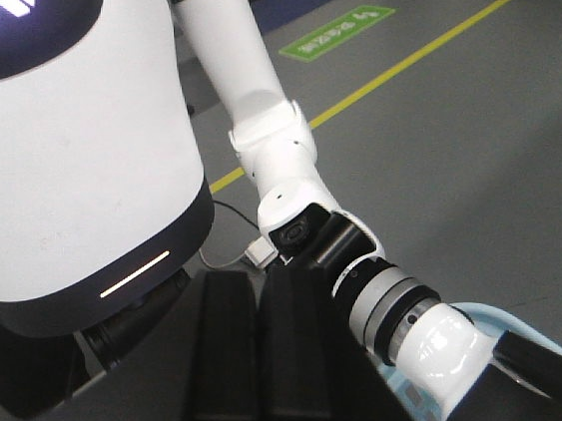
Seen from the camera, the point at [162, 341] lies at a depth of 0.09 meters.
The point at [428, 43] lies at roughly 2.72 meters from the camera.
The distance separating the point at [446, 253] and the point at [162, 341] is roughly 1.56 meters.
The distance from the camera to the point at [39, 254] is 0.42 meters.
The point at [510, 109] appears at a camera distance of 2.08 meters.
